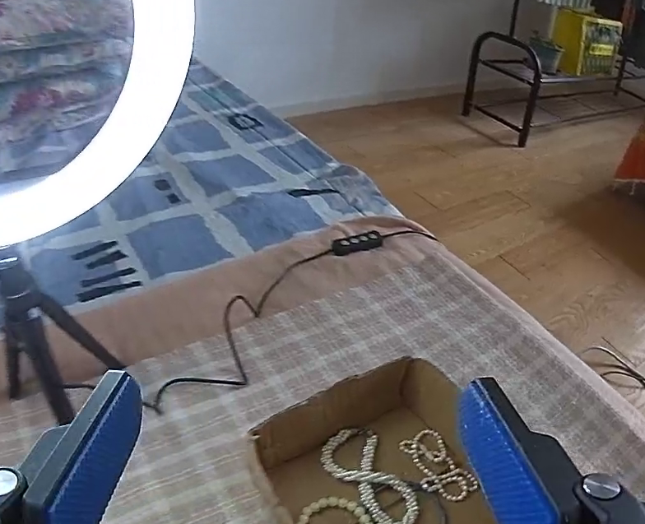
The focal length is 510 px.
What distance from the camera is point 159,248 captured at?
0.65 meters

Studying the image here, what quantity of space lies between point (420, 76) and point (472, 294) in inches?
67.82

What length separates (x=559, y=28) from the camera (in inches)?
72.95

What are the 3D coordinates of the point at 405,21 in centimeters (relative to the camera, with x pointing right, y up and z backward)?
(34.1, 95.7, -185.7)

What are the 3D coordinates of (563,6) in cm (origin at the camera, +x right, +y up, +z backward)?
(104.1, 106.7, -178.4)

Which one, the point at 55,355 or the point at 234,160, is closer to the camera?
the point at 55,355

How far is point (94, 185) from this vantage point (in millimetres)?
292

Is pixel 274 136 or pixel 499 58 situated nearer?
pixel 274 136

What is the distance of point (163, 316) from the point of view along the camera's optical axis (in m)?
0.53

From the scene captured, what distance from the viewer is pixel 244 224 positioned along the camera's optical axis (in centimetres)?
70.8

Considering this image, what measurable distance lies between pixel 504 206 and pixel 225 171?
0.92m

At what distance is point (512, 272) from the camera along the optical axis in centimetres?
118.6

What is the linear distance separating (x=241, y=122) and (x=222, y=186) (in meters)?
0.28

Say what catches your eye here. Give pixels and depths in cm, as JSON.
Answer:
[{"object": "tripod", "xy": [30, 339], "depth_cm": 32.8}]

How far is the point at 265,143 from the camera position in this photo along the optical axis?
0.94 m

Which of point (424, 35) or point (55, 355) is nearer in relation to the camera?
point (55, 355)

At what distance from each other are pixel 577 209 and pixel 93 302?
1423 mm

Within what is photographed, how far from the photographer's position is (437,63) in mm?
2068
